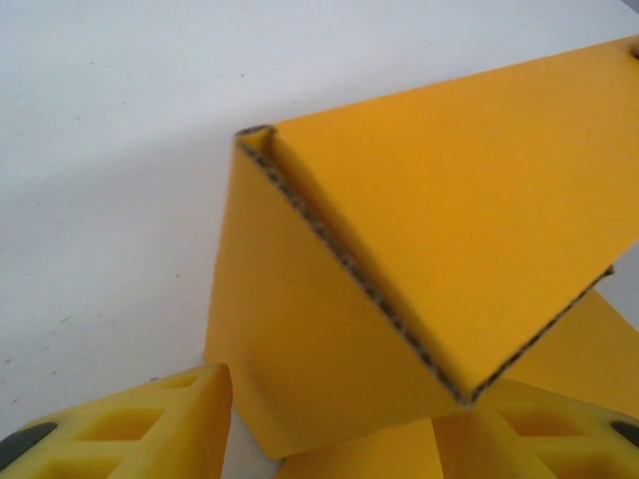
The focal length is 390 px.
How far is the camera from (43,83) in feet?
0.574

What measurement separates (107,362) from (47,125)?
107 millimetres

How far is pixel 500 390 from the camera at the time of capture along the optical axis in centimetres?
7.4

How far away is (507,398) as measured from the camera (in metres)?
0.070

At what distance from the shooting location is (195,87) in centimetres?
20.4

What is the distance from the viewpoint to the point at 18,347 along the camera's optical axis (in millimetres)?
119

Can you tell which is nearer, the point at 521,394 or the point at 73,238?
the point at 521,394

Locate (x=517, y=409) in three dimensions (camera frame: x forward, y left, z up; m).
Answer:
(0.068, -0.036, -0.030)

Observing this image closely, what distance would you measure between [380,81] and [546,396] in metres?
0.237

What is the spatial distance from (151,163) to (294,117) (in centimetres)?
8.3

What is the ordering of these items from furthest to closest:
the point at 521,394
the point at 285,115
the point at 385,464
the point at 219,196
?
1. the point at 285,115
2. the point at 219,196
3. the point at 385,464
4. the point at 521,394

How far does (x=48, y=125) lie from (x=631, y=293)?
0.314 metres

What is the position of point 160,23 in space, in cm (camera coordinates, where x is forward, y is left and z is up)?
(22.3, 9.0, 12.4)

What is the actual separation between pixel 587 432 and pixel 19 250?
0.165 meters

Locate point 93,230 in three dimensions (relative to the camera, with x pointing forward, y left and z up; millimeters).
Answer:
(146, 84, 4)

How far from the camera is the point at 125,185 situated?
0.161m

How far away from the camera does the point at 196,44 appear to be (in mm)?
223

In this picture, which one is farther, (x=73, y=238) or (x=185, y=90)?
(x=185, y=90)

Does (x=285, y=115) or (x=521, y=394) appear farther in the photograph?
(x=285, y=115)

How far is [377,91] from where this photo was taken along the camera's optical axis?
257 millimetres

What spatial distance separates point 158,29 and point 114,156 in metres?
0.099

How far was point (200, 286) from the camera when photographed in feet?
0.485

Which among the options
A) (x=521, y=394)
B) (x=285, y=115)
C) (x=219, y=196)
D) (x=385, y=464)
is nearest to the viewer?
(x=521, y=394)
